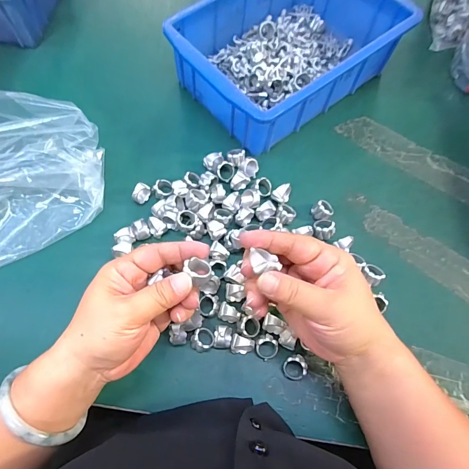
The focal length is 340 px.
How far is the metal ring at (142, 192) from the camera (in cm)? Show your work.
Endpoints: (146, 184), (136, 203)
Real size ≈ 2.4 cm
Size in pixels = √((146 − 136)² + (203 − 184)²) = 21 px
Depth = focal length × real size / size in pixels = 340 × 2.4 / 21 = 38.9 cm
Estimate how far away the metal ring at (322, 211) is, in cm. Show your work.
Endpoints: (310, 211), (333, 211)
Real size ≈ 2.6 cm
Size in pixels = 333 − 310 = 23 px
Depth = focal length × real size / size in pixels = 340 × 2.6 / 23 = 38.4 cm
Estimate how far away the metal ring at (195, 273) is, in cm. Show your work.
Endpoints: (185, 260), (204, 286)
Real size ≈ 2.4 cm
Size in pixels = √((204 − 185)² + (286 − 260)²) = 32 px
Depth = focal length × real size / size in pixels = 340 × 2.4 / 32 = 25.5 cm
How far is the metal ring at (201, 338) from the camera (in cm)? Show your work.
Endpoints: (201, 327), (201, 352)
Real size ≈ 2.4 cm
Size in pixels = 352 − 327 = 25 px
Depth = focal length × real size / size in pixels = 340 × 2.4 / 25 = 32.6 cm
